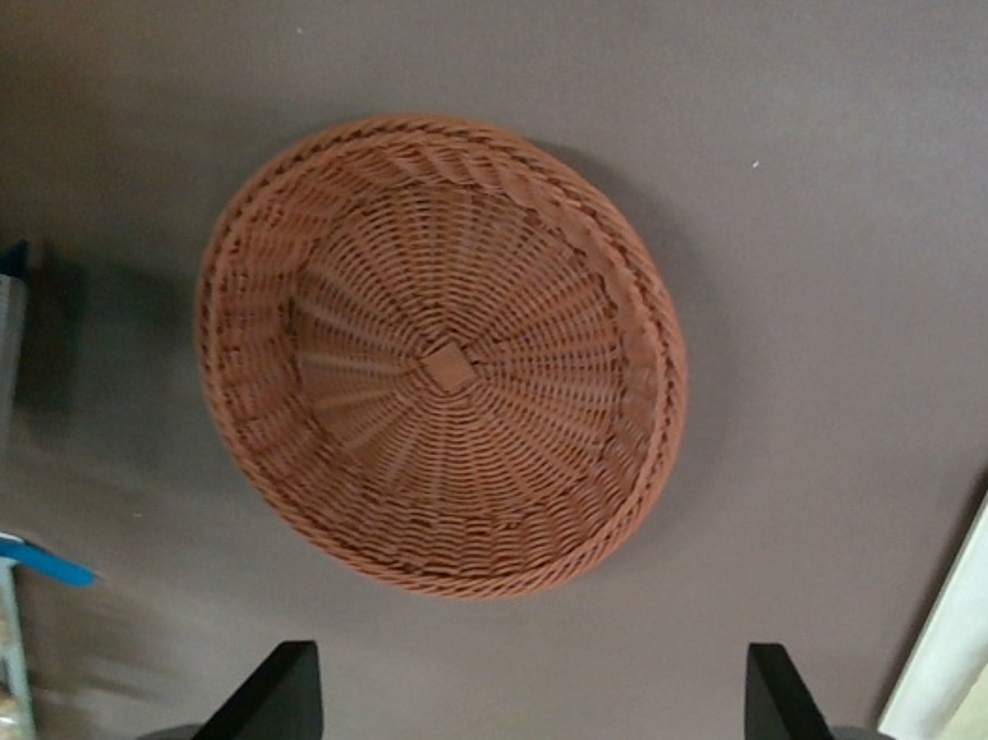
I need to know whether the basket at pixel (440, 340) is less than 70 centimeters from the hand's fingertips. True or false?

True.

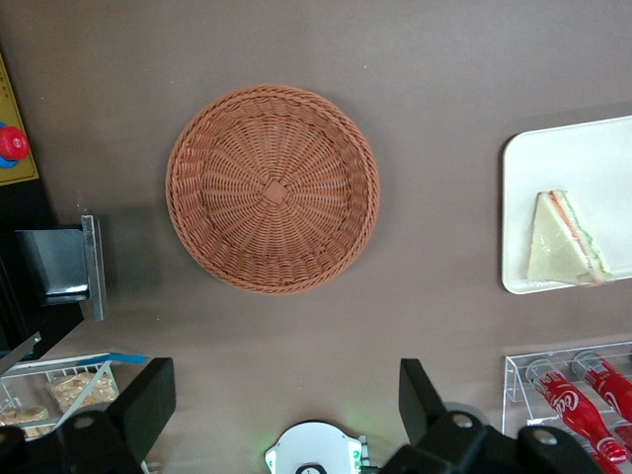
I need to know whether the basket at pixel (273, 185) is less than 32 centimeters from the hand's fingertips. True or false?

False.

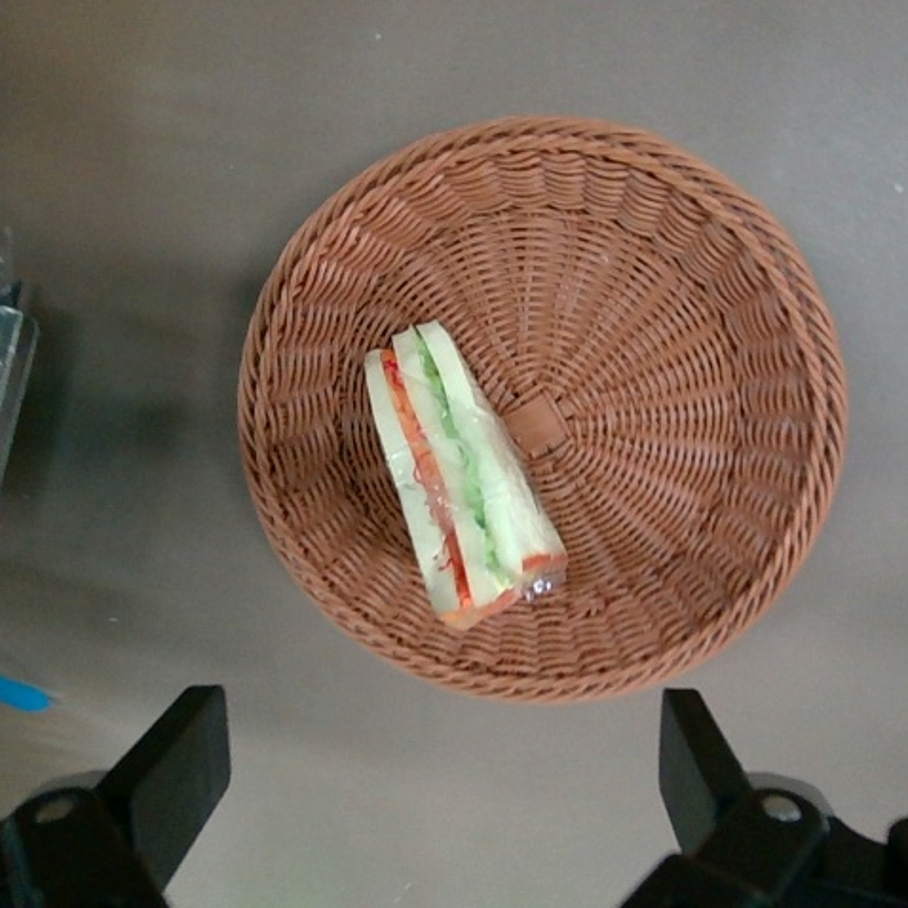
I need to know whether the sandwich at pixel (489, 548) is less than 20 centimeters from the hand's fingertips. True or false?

True.

